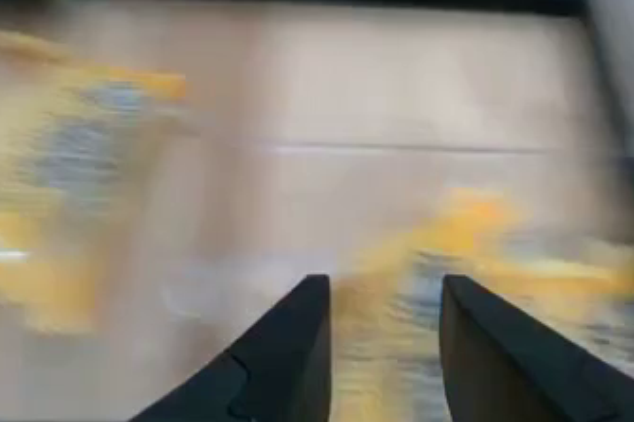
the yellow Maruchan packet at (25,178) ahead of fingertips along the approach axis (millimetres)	184
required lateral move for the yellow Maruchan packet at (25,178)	left
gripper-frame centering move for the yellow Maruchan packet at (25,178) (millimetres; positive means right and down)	[-162, 39]
